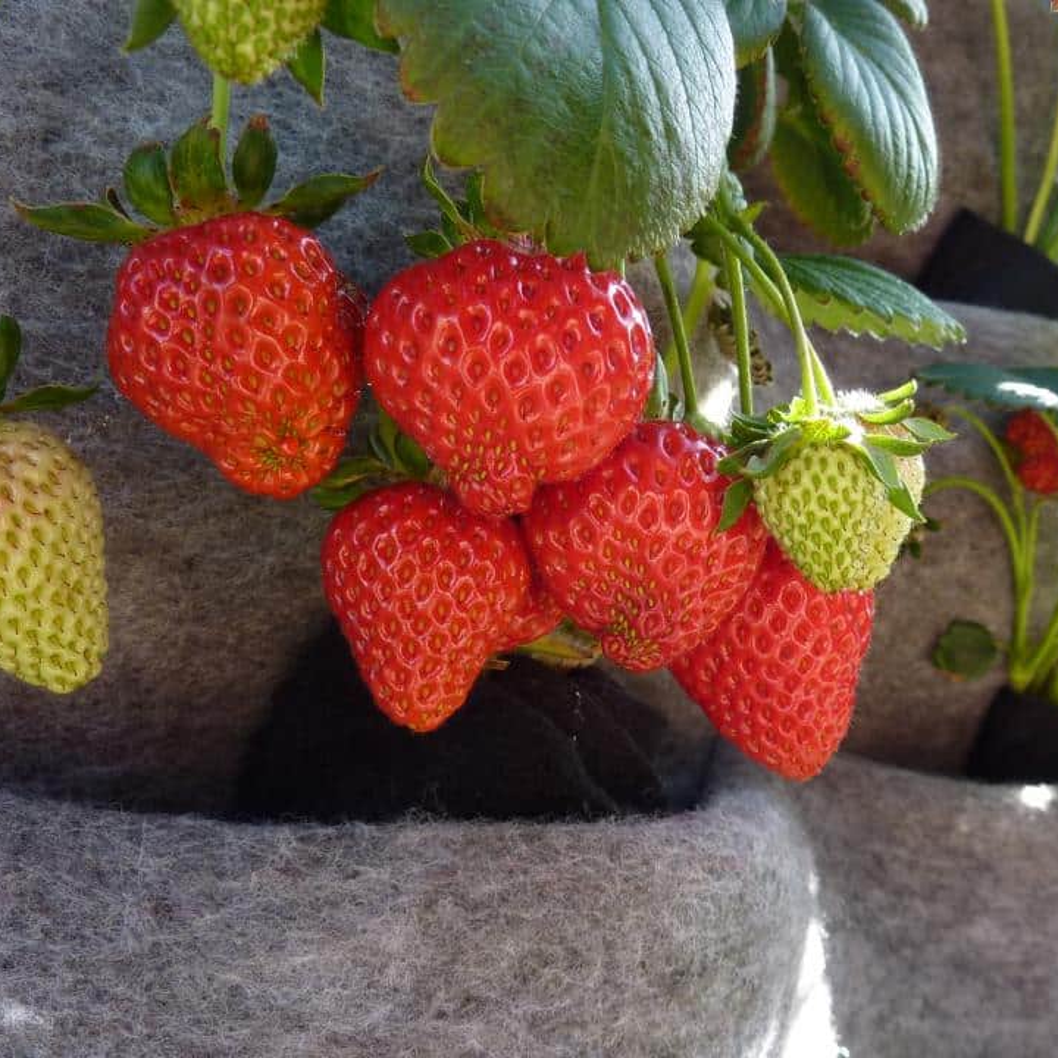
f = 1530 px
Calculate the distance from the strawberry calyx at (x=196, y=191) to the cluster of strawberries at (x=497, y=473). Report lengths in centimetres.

About 5.1 centimetres

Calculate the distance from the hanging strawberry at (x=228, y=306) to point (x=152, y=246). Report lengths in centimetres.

About 1.4 centimetres

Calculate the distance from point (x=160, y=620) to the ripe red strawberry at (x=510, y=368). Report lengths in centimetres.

About 9.3 centimetres

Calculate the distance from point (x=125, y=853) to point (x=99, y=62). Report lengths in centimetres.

About 12.0 centimetres

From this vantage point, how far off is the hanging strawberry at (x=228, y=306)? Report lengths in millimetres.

About 182 millimetres

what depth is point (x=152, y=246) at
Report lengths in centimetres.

About 18.6 centimetres

